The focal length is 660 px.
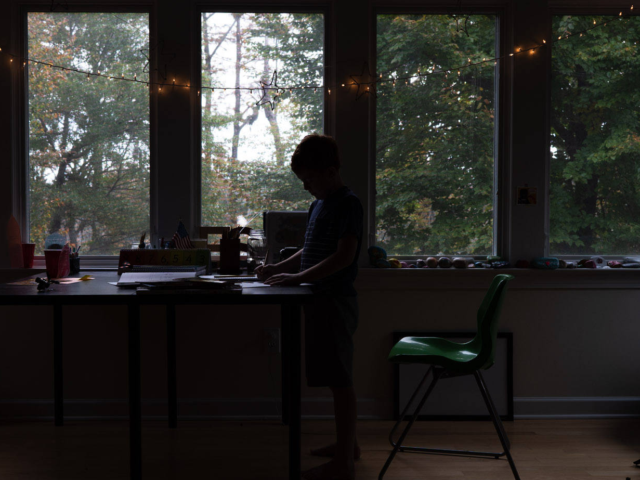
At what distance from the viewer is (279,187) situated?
11.8 feet

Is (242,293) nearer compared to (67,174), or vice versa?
(242,293)

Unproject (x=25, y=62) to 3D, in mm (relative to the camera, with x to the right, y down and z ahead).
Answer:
(-1559, -944, 3395)

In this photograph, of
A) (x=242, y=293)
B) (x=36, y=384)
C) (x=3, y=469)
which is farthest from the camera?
(x=36, y=384)

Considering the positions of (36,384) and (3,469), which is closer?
(3,469)

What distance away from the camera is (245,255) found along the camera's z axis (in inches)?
138

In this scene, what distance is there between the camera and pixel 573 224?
3801mm

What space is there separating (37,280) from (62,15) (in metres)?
1.75

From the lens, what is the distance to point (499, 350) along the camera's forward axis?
364cm

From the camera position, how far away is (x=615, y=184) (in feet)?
12.5

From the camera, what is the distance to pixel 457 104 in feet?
12.2

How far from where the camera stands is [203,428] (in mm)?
3243

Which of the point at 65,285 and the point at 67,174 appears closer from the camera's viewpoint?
the point at 65,285

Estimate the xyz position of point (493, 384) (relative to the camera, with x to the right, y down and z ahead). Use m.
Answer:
(0.92, 0.77, 3.61)

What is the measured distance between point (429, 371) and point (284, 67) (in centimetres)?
186

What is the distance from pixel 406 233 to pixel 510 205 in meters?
0.56

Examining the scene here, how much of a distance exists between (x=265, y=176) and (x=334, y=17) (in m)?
0.90

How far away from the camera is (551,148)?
3.77 m

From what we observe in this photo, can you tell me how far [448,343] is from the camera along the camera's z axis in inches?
107

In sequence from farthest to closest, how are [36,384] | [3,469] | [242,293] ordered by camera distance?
[36,384], [3,469], [242,293]

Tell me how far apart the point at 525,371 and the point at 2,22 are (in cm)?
332

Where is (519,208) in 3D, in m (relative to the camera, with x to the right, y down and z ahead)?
(1.06, -0.17, 3.68)

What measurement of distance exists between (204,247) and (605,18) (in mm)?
2513
